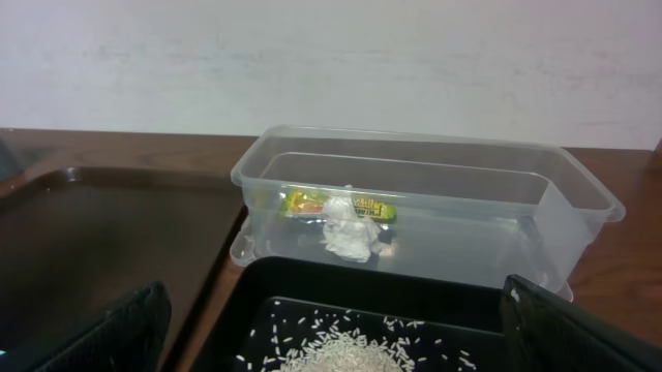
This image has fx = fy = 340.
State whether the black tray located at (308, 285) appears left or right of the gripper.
With respect to the fingers, the black tray located at (308, 285) is located on the left.
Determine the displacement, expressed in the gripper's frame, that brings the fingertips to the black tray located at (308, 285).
The TCP reaches the black tray located at (308, 285) after a tool-frame translation of 0.017 m to the left, 0.126 m down and 0.153 m forward.
